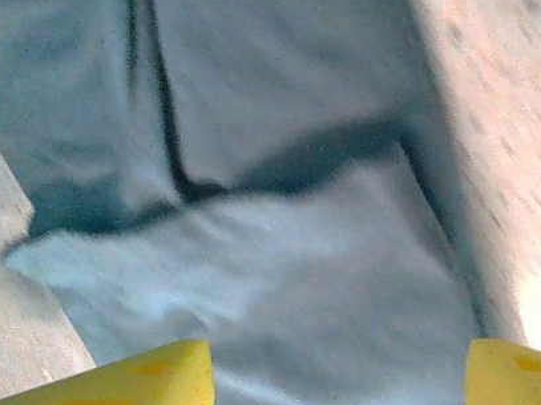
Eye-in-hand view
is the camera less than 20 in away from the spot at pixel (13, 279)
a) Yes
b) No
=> a
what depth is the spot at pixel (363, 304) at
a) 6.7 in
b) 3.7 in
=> a
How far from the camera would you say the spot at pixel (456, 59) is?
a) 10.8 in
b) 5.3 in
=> b
